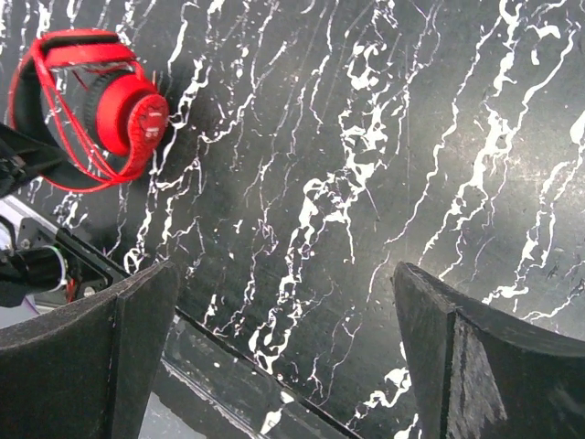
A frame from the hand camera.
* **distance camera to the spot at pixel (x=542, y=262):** 12.2 inches
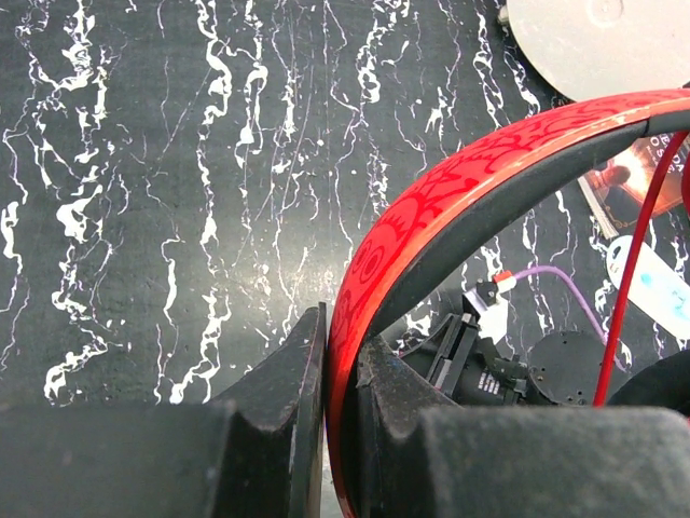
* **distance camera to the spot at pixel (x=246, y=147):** 19.5 inches
